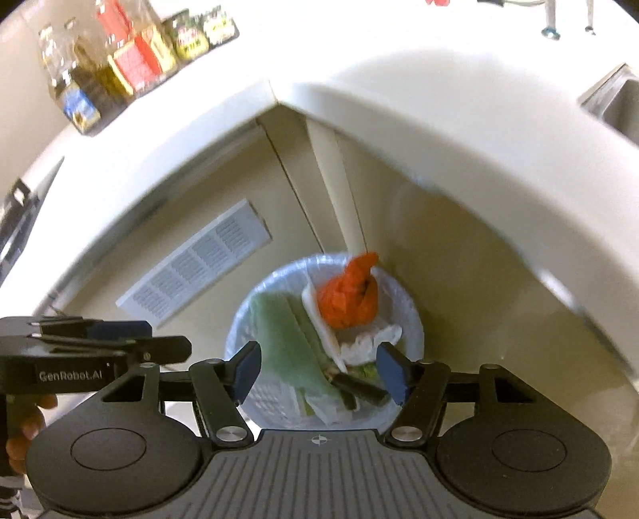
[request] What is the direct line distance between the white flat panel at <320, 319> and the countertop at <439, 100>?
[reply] 27.7 cm
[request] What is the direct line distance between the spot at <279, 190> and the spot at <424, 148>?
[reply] 26.1 cm
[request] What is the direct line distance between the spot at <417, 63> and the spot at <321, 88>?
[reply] 7.8 cm
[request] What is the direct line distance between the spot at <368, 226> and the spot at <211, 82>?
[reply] 27.0 cm
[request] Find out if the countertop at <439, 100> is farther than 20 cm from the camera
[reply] Nope
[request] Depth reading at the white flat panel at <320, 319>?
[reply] 35.9 cm
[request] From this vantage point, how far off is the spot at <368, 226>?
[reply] 36.7 cm
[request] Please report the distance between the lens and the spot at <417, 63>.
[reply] 17.4 cm
